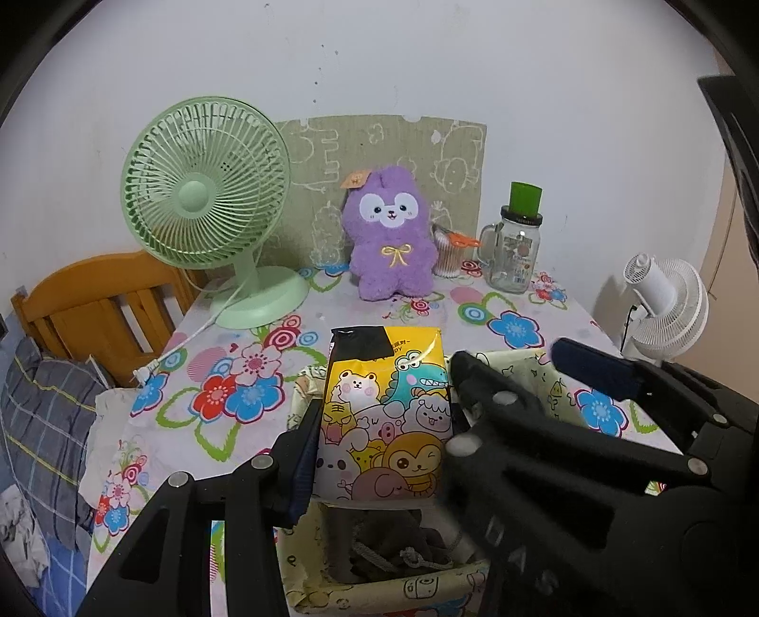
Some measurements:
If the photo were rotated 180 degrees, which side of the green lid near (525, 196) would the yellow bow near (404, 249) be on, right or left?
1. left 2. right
2. right
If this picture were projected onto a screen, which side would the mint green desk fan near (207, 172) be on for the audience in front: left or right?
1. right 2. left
2. left
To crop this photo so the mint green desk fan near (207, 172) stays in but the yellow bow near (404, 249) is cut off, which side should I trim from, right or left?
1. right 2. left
1. right
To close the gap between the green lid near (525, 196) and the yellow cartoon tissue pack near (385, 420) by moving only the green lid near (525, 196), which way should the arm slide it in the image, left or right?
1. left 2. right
1. left
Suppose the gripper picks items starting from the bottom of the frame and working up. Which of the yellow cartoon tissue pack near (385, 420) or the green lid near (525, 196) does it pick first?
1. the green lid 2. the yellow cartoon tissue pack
2. the yellow cartoon tissue pack
